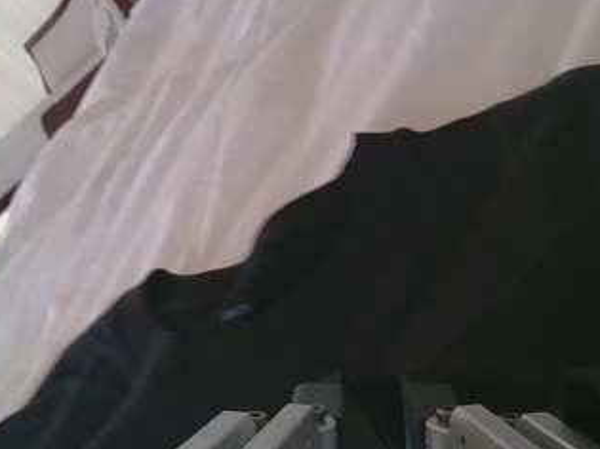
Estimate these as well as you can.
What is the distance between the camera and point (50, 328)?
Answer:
roughly 60.1 centimeters
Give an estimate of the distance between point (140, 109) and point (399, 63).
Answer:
roughly 50.6 centimeters
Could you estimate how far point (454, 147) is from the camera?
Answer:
roughly 33.1 centimeters
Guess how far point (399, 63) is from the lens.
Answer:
roughly 43.0 centimeters
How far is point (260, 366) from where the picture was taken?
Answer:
roughly 32.6 centimeters
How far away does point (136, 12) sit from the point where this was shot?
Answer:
roughly 135.8 centimeters
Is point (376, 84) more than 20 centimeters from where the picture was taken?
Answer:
yes
